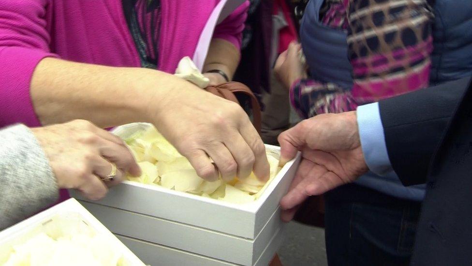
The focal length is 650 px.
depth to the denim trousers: 47.0 in
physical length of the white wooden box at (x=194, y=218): 11.4 in
